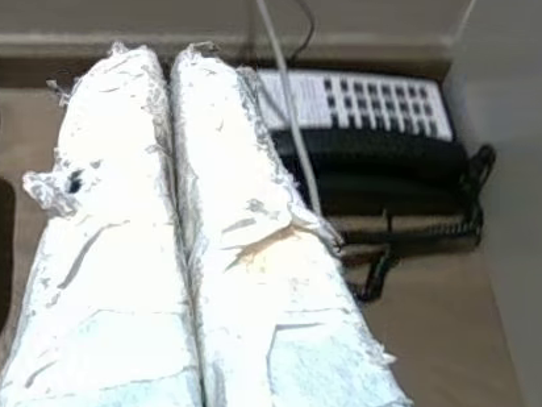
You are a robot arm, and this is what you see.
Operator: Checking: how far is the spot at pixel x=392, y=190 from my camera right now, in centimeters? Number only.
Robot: 88.5
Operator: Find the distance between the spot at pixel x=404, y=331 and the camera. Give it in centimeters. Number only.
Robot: 85.4
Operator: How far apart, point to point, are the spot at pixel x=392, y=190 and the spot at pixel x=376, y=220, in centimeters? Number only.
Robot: 3.8
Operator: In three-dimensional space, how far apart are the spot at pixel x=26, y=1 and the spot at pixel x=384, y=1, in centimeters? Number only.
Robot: 37.0
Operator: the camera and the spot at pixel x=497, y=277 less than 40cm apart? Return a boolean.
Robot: false
